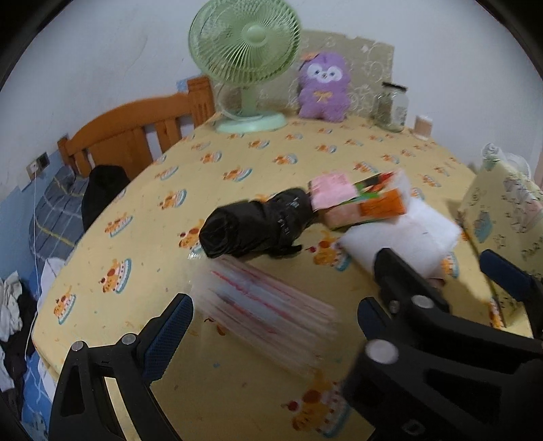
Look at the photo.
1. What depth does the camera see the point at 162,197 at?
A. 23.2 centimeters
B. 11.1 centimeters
A.
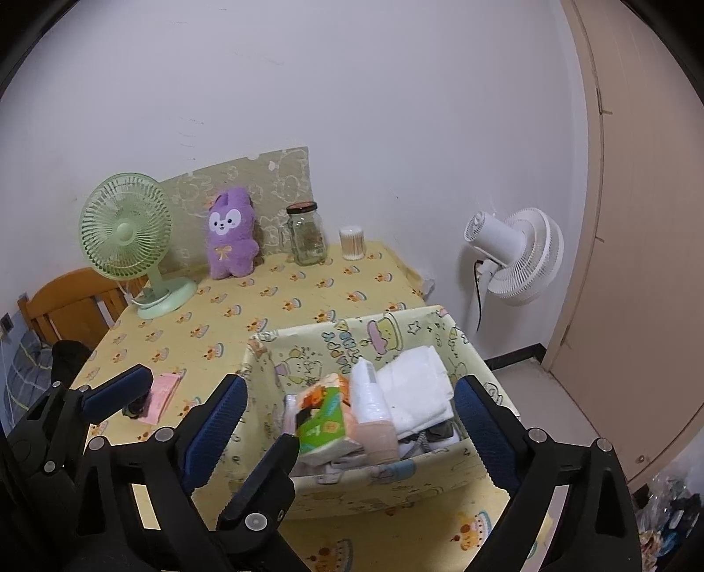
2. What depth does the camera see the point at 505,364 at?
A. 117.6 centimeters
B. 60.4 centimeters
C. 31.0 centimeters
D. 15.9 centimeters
A.
